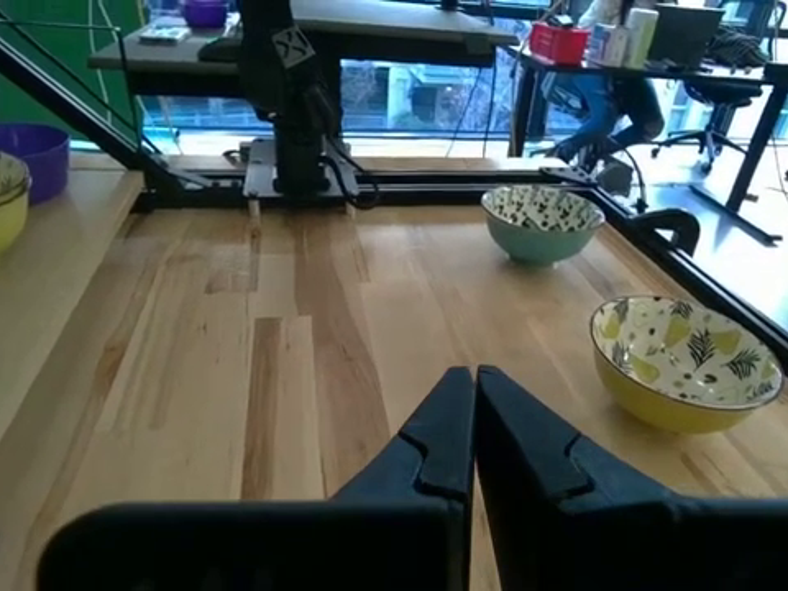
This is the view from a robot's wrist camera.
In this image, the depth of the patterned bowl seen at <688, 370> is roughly 0.390 meters.
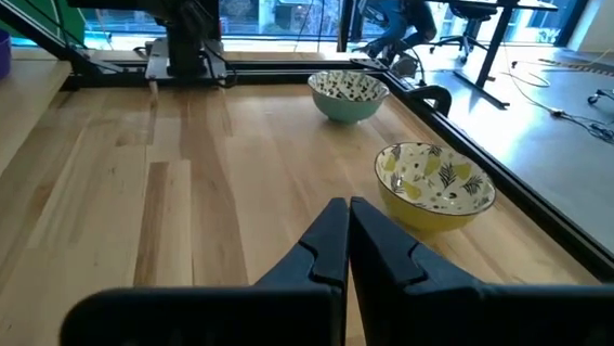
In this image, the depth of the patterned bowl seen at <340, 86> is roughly 0.577 meters.
